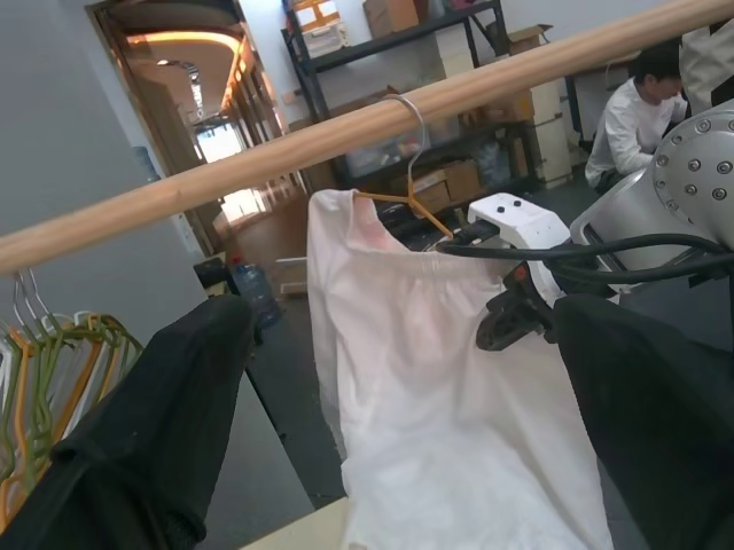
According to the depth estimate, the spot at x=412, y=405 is 0.407 metres from the camera.
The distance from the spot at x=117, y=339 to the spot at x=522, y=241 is 0.338 metres.
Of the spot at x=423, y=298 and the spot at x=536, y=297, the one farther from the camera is the spot at x=423, y=298.
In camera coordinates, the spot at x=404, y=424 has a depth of 0.401 metres.
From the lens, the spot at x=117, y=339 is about 0.386 metres away.
